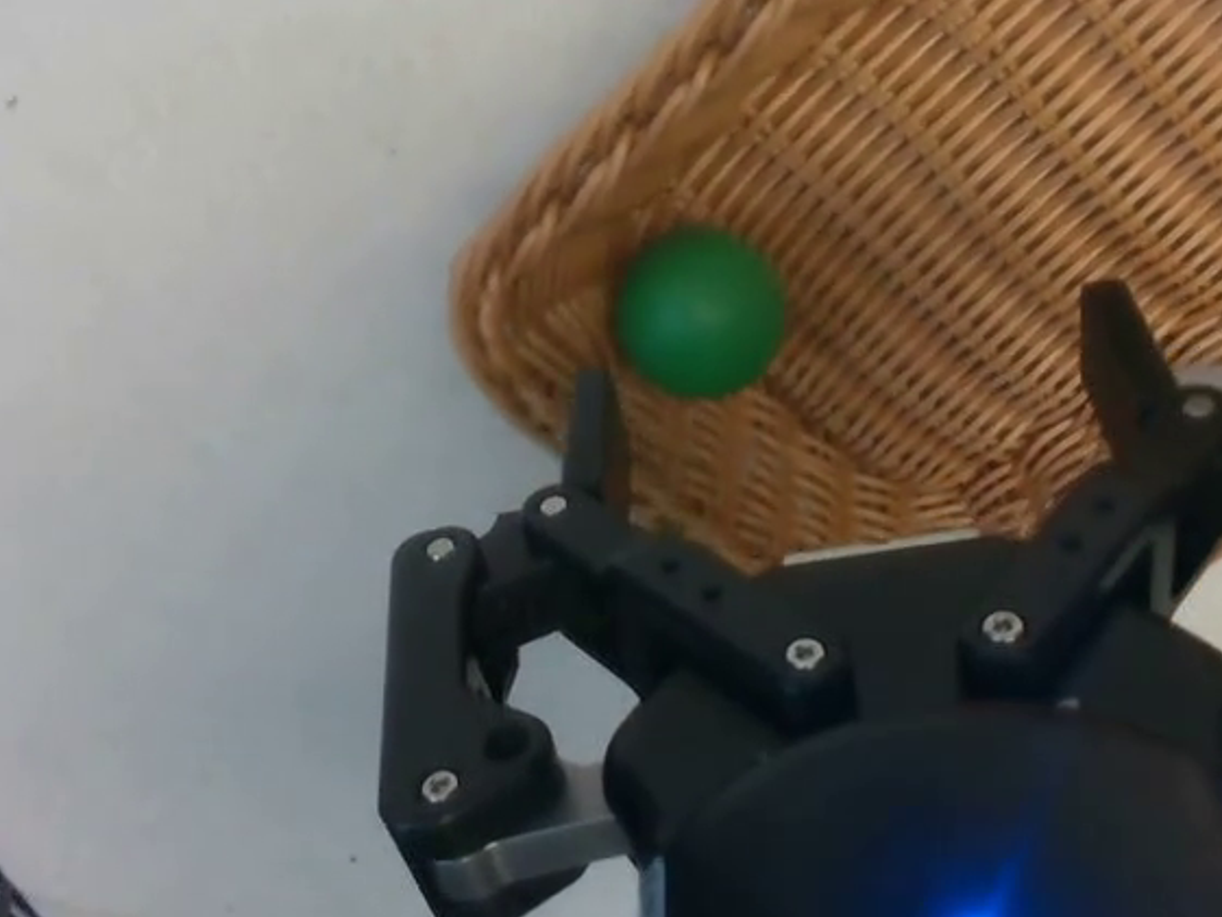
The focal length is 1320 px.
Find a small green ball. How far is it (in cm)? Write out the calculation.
Position in the image: (700, 312)
Endpoints: (628, 266), (769, 360)
Size in pixels = sqrt((769 - 628)^2 + (360 - 266)^2) = 169 px
Physical size: about 4.4 cm
Distance = focal length * physical size / size in pixels = 1320 * 4.4 / 169 = 34.4 cm
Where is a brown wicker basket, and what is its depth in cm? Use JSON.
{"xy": [985, 249], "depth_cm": 35.1}
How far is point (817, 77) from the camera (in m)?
0.327
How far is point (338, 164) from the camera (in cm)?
35.5
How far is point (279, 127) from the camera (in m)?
0.350
